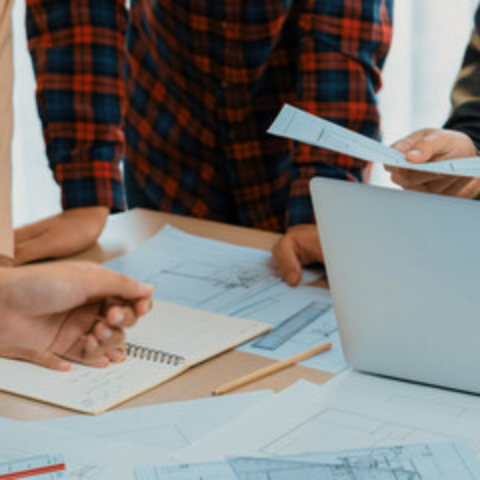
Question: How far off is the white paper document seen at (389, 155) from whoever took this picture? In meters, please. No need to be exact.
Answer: About 1.6 m.

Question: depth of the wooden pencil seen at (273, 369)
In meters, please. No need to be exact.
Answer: About 1.7 m.

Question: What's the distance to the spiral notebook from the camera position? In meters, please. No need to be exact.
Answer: About 1.7 m.

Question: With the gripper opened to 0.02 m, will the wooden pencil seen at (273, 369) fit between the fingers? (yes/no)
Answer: Yes.

